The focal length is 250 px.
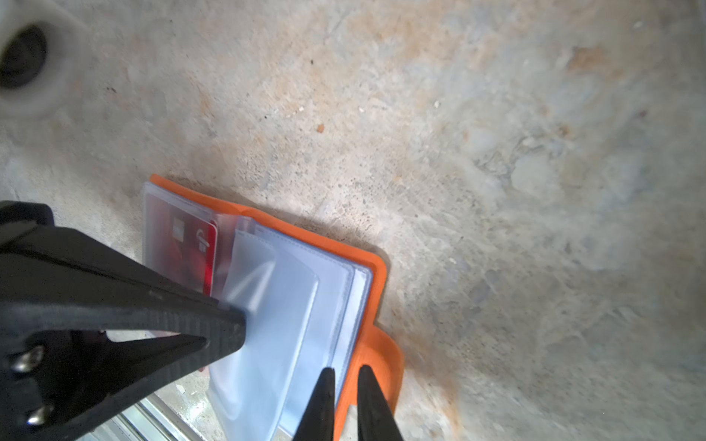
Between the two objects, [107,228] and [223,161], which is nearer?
[223,161]

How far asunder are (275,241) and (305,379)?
0.062 metres

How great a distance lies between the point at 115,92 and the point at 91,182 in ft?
0.218

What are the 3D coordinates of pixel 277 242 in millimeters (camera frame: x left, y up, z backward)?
(36, -10, -117)

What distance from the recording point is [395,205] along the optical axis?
10.4cm

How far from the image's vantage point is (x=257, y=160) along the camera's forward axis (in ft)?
0.408

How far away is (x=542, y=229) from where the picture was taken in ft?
0.291

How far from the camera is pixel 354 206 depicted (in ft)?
0.362

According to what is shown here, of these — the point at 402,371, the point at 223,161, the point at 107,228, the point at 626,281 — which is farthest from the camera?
the point at 107,228

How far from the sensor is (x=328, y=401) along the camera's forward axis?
7.2 cm

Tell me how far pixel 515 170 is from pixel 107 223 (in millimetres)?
247

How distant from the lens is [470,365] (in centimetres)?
10.1

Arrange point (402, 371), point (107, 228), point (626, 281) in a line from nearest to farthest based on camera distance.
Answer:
1. point (626, 281)
2. point (402, 371)
3. point (107, 228)

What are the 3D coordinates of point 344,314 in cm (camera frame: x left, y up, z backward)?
(0.4, -3.8, -10.6)

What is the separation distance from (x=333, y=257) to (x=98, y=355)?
10.7 cm

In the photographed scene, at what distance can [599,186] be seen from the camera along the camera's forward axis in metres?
0.083

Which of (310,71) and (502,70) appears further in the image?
(310,71)

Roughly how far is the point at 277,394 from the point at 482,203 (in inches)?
4.36

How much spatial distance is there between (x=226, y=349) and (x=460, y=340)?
9.9 cm

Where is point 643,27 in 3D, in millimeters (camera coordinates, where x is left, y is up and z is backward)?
(-80, 49, -77)

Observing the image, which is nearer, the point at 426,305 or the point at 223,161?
the point at 426,305

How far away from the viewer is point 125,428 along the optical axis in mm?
196

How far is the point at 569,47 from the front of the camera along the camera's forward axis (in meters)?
0.082
